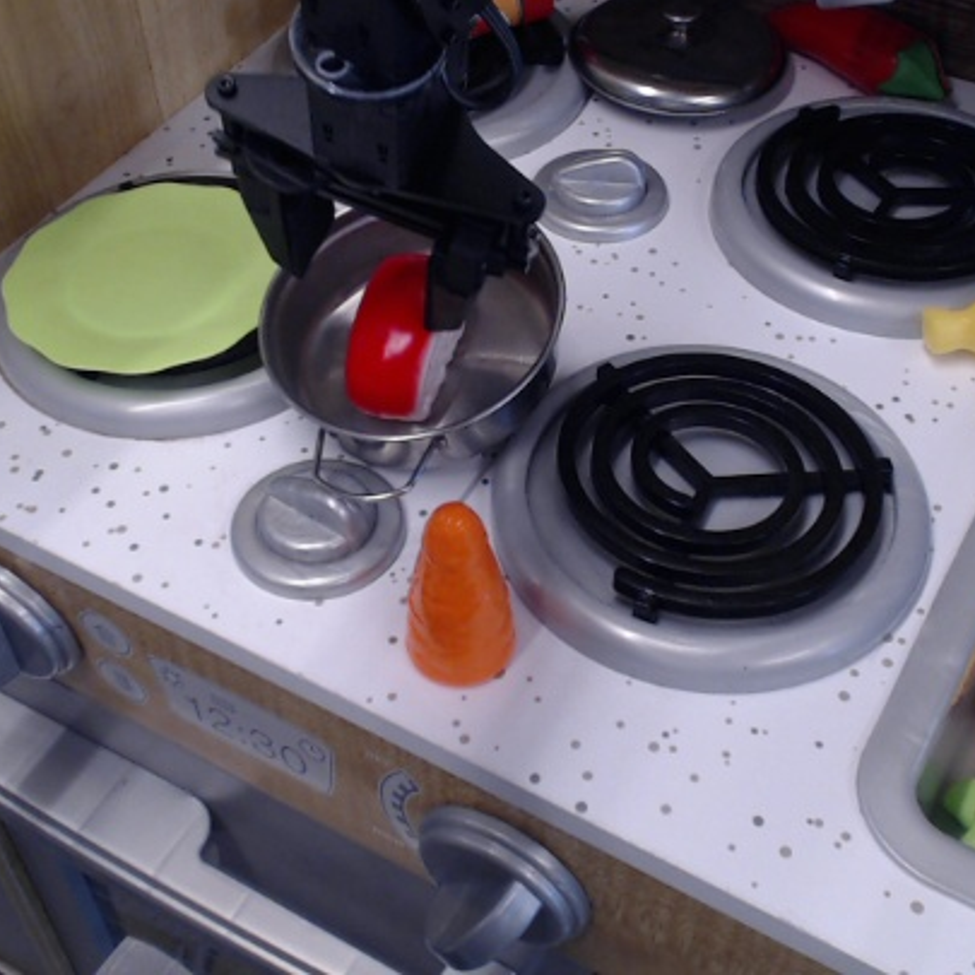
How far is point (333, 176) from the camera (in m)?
0.426
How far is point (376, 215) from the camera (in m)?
0.431
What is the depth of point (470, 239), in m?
0.415
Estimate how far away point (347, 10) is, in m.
0.349
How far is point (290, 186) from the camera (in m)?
0.432
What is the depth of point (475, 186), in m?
0.406
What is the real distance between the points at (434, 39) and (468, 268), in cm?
8.0
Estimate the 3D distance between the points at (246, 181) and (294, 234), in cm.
3.2
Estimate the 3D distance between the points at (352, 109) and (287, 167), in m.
0.052
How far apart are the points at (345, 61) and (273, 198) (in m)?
0.072
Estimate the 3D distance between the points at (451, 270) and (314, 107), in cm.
6.3
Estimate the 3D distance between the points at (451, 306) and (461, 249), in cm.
3.0
